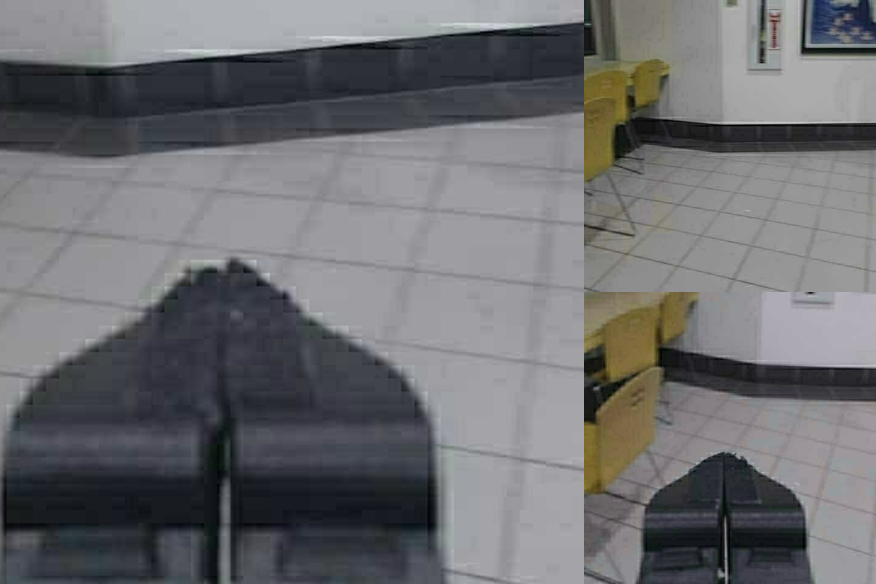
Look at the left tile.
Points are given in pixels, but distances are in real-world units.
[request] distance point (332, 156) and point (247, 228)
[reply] roughly 40.3 cm
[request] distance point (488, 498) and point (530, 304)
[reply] roughly 56.8 cm
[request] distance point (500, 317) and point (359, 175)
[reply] roughly 69.6 cm
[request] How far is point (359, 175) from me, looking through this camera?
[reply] That's 270.9 cm.
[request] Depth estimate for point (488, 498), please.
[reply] 175.2 cm.
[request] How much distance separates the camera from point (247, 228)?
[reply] Depth: 251.7 cm.
